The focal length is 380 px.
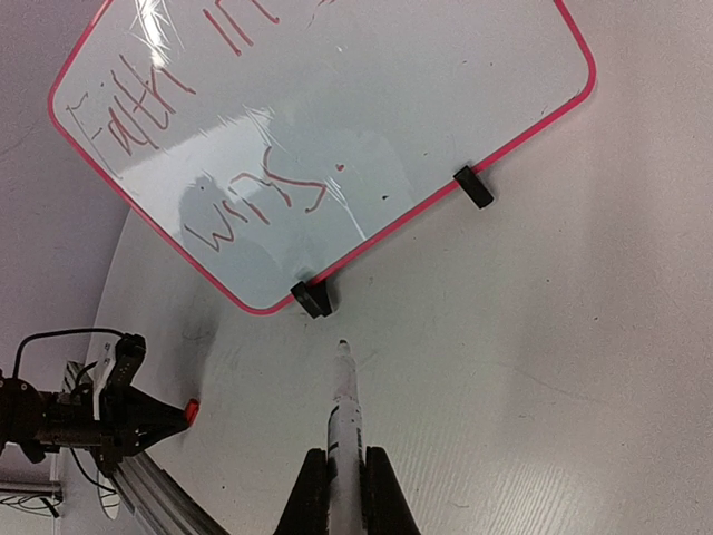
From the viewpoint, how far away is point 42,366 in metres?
0.591

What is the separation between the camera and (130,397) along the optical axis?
0.348 meters

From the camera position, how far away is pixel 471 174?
0.817 ft

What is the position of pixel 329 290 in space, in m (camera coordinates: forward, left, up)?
(0.334, 0.016, -0.018)

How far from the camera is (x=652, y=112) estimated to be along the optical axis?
20.8 cm

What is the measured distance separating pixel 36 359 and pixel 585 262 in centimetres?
87.6

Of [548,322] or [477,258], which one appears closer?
[548,322]

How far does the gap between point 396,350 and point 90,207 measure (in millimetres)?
684

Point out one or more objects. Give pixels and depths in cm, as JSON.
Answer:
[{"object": "whiteboard", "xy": [324, 146], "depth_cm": 25.2}, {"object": "white uncapped marker", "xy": [343, 407], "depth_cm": 10.5}]

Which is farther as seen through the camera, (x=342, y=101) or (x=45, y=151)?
(x=45, y=151)

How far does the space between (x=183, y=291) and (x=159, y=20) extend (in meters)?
0.348

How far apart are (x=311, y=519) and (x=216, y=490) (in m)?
0.364

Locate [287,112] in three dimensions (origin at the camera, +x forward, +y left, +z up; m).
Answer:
(0.239, 0.040, 0.104)

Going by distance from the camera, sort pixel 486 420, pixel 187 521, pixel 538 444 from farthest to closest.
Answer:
pixel 187 521 > pixel 486 420 > pixel 538 444

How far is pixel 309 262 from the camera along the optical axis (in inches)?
12.00

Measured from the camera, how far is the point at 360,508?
0.069 metres

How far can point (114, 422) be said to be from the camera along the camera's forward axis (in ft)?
1.027

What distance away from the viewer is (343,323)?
0.315 meters
